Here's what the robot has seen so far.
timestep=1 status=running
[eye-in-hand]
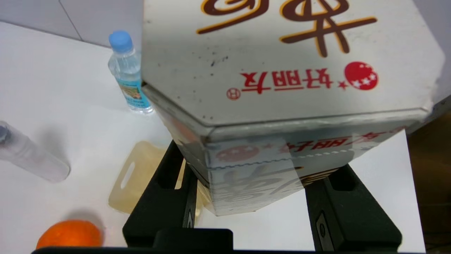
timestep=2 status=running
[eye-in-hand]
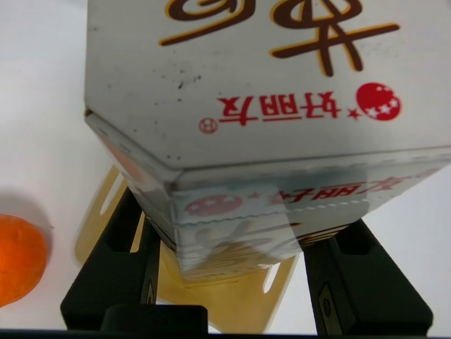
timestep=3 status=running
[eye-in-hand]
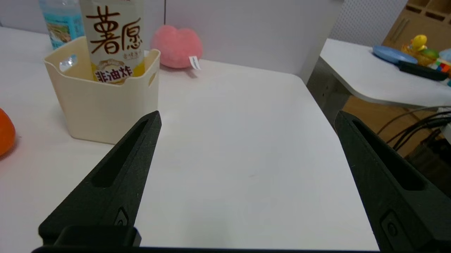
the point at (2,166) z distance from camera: 282 mm
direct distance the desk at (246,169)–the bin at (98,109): 225 mm
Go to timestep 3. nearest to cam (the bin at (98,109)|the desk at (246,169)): the bin
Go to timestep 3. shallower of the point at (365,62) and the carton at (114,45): the carton at (114,45)
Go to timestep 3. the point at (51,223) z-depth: 60 mm
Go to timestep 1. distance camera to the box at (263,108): 47 mm
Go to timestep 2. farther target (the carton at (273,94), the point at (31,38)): the point at (31,38)
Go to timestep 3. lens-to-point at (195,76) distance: 567 mm
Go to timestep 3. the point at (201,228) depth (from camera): 269 mm
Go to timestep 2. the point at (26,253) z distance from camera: 214 mm
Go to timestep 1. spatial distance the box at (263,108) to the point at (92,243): 377 mm
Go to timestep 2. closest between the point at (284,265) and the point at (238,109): the point at (238,109)
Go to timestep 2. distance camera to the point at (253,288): 290 mm
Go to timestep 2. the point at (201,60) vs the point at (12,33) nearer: the point at (201,60)
